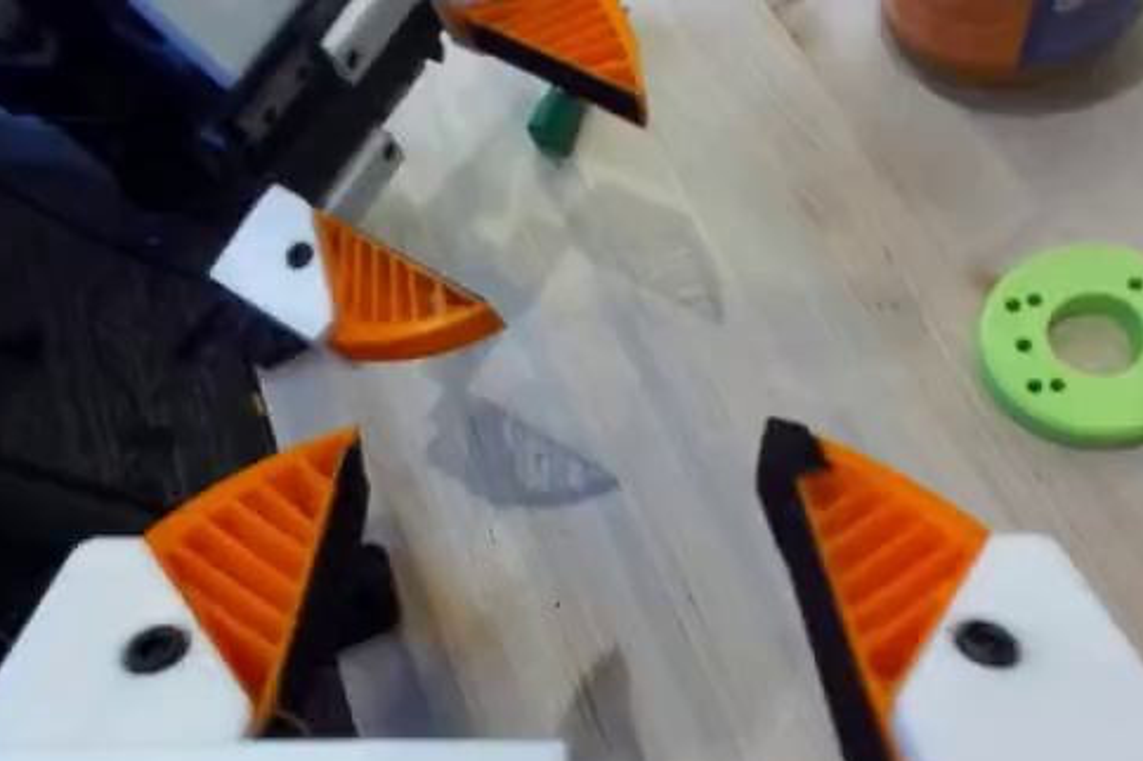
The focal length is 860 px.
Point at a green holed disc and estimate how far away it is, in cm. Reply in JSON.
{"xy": [1085, 410], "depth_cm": 35.8}
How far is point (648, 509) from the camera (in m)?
0.417
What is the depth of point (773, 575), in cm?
39.0
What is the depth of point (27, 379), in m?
1.768
